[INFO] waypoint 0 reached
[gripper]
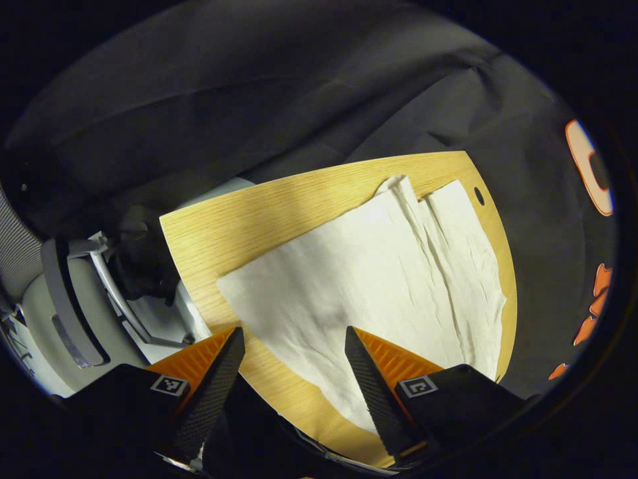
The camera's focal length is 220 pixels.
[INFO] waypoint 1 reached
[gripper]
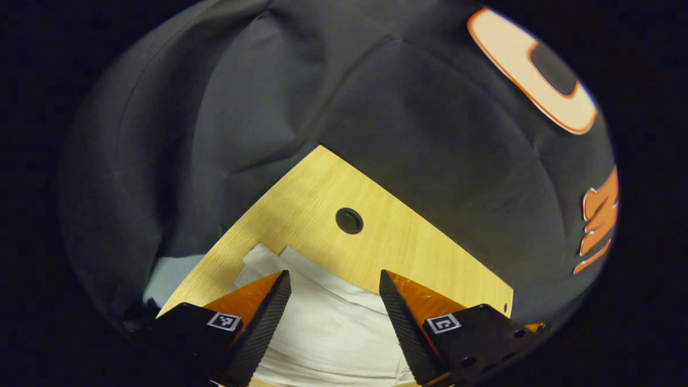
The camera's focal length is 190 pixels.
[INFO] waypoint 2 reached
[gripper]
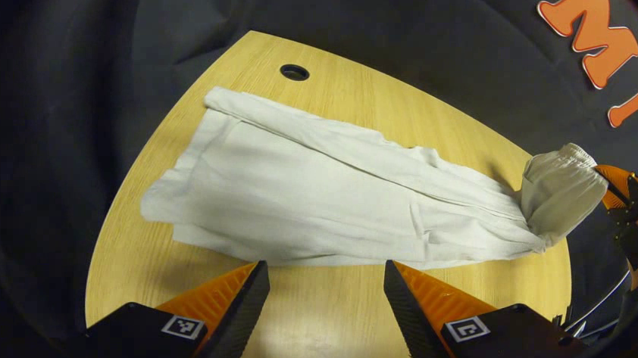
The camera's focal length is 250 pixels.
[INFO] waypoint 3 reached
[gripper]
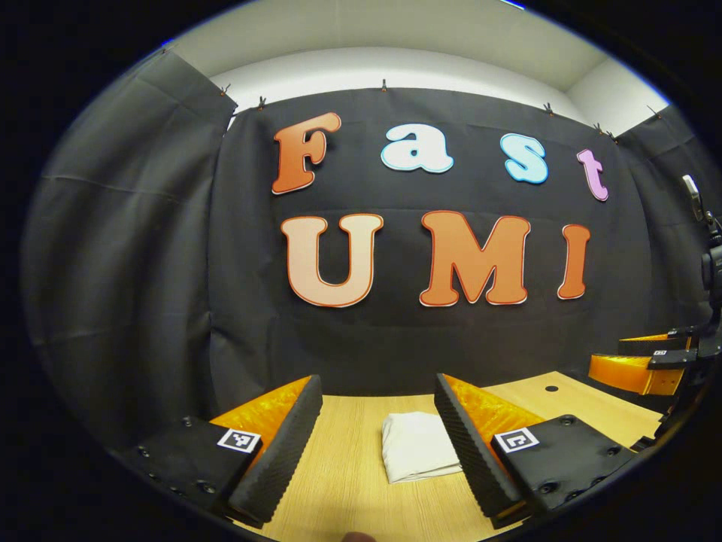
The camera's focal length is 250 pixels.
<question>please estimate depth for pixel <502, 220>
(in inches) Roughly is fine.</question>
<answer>20</answer>
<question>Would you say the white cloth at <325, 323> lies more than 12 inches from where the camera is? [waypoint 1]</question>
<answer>no</answer>
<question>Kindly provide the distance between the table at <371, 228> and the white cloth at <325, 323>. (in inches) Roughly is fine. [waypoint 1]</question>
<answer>8</answer>
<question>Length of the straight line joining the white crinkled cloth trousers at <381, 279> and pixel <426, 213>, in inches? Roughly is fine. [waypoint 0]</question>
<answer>5</answer>
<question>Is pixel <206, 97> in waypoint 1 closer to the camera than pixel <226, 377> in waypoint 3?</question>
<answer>yes</answer>
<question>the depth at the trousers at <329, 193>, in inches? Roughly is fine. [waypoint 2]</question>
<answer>12</answer>
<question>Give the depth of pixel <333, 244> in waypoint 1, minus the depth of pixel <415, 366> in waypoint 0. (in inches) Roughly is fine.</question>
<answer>8</answer>
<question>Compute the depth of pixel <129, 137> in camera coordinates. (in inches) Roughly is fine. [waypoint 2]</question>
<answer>19</answer>
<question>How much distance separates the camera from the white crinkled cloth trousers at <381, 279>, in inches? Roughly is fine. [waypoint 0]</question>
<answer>9</answer>
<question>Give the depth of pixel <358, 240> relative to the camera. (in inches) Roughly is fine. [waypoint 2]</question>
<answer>11</answer>
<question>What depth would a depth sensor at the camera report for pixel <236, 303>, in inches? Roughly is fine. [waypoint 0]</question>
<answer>6</answer>
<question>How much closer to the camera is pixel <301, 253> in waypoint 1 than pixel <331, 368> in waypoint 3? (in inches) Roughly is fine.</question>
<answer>13</answer>
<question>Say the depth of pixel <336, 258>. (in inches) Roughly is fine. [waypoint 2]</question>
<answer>10</answer>
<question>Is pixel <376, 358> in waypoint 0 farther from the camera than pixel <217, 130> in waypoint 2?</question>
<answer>no</answer>
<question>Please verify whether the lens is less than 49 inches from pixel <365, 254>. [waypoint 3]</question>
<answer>yes</answer>
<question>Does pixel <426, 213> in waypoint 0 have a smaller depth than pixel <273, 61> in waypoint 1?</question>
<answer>no</answer>
